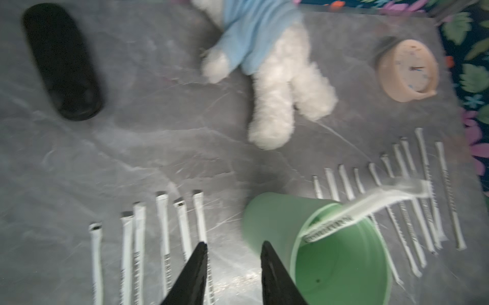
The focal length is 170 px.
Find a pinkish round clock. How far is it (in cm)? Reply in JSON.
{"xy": [407, 71], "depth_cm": 38.0}
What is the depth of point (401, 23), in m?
0.45
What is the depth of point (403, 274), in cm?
34.2
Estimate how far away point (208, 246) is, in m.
0.27
